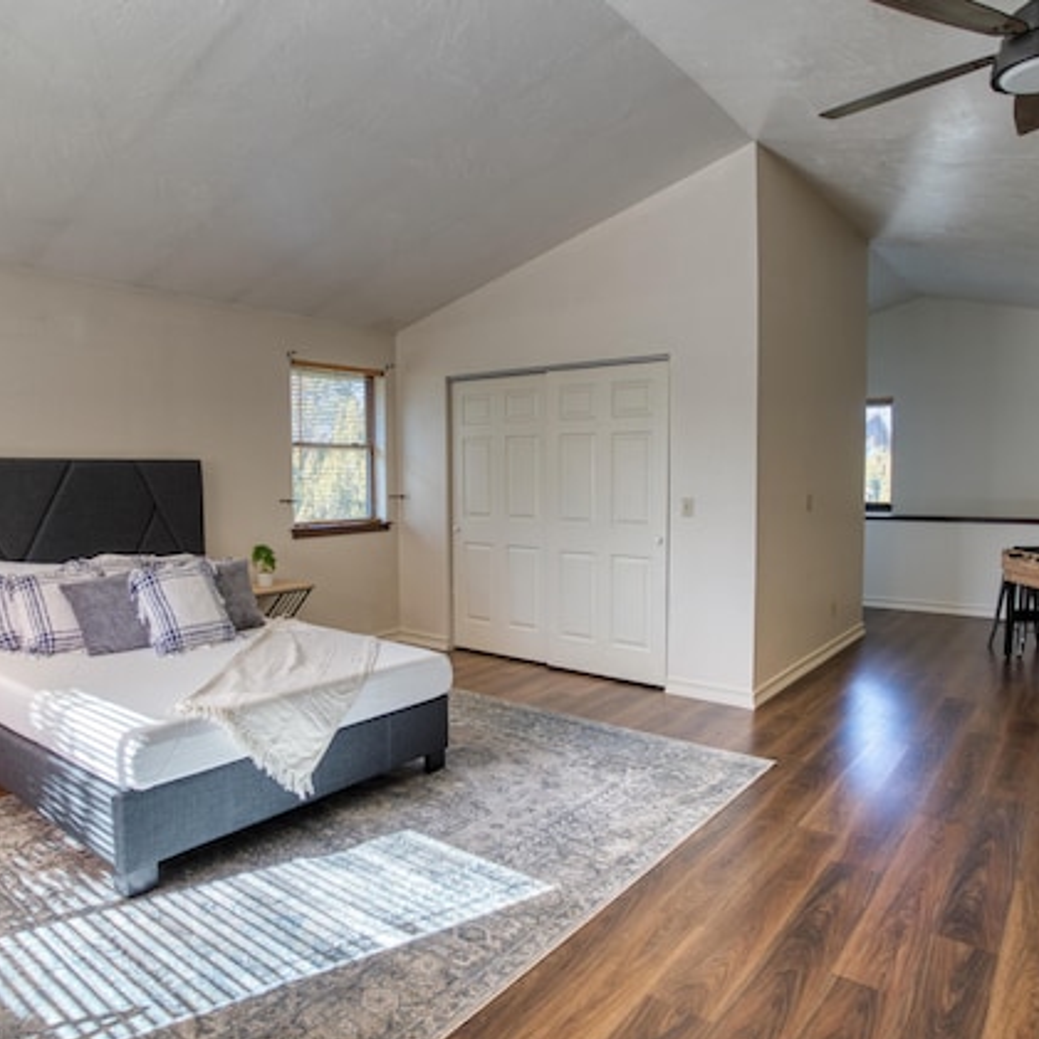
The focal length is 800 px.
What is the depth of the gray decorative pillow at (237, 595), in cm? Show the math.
Endpoints: (228, 559), (248, 630)
Actual size: about 38.7 cm
Size in pixels = sqrt((248 - 228)^2 + (630 - 559)^2) = 74 px
Depth = focal length * actual size / size in pixels = 800 * 38.7 / 74 = 418.4 cm
